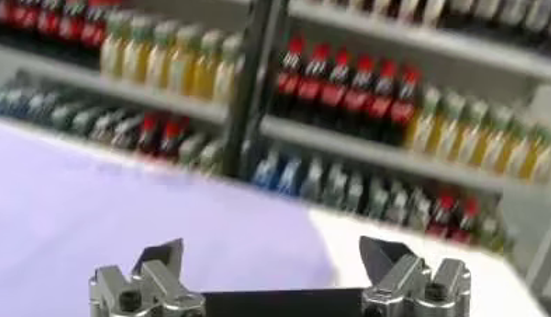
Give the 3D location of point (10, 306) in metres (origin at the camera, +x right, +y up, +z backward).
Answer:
(-0.160, -0.089, -0.278)

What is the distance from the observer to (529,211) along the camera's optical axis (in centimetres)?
144.0

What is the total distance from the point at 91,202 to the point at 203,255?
0.368 feet

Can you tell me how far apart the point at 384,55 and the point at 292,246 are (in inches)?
43.55

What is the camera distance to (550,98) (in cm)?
135.6

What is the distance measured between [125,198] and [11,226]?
91mm

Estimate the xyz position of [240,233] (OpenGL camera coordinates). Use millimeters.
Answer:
(-29, -64, -392)

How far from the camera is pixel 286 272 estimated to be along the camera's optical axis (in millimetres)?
356

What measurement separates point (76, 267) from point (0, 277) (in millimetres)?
45

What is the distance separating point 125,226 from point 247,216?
0.11 metres

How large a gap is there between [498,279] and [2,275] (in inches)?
15.15

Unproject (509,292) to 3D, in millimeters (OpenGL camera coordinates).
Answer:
(197, -112, -380)

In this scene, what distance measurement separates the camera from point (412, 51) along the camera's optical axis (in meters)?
1.37

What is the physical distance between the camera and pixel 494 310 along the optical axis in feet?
1.16

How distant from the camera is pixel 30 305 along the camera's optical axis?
0.28m

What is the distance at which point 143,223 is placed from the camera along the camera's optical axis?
379mm

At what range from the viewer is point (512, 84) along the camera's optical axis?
4.462ft

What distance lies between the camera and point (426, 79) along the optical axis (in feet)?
4.54
